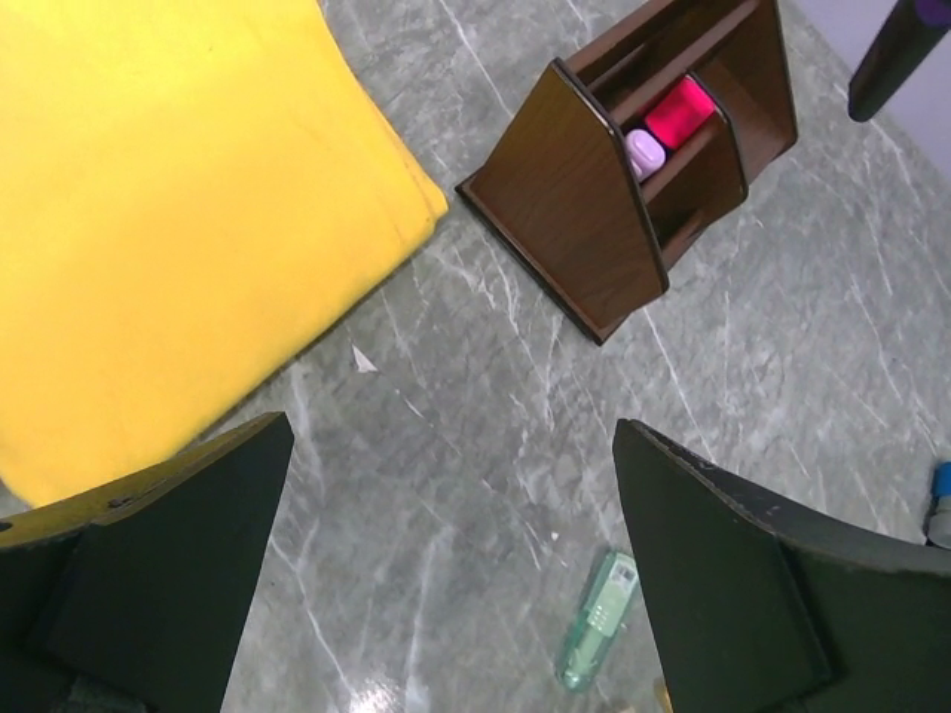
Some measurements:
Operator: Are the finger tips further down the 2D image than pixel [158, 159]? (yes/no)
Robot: yes
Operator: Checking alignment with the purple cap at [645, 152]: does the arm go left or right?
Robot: right
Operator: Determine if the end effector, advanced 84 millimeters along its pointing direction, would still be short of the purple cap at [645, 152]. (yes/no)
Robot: yes
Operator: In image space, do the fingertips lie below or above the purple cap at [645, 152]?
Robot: below
